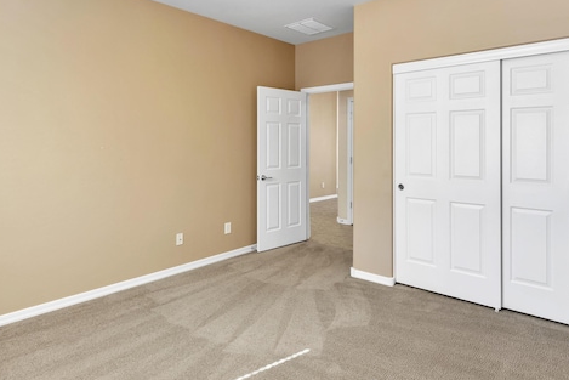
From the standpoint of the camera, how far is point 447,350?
239 cm

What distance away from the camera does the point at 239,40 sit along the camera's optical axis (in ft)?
14.7

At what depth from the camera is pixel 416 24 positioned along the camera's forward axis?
3.19m

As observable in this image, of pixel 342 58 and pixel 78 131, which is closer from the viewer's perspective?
pixel 78 131

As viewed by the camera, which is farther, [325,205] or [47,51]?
[325,205]

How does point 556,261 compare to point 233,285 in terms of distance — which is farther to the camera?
point 233,285

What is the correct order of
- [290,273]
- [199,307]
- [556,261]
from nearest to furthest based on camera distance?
[556,261] < [199,307] < [290,273]

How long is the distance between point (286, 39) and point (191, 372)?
3983mm

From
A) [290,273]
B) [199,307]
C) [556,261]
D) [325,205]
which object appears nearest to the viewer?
[556,261]

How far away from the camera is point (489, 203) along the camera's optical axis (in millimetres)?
2921

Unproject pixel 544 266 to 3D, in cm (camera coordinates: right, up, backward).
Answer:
(191, -56, -270)

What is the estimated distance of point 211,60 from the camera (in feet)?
13.8

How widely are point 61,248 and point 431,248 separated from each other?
122 inches

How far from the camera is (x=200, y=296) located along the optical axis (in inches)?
134

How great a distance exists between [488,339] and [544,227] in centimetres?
92

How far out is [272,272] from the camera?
3.99 metres

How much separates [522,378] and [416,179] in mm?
1703

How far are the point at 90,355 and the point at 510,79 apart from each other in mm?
3476

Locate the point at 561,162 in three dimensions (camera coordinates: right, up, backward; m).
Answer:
(1.97, 0.20, -2.57)

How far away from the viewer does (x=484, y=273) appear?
299 centimetres

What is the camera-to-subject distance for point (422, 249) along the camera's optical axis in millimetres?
3341

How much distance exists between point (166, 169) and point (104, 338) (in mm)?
1685

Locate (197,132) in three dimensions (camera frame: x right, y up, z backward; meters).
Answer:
(-0.92, 0.61, -4.14)
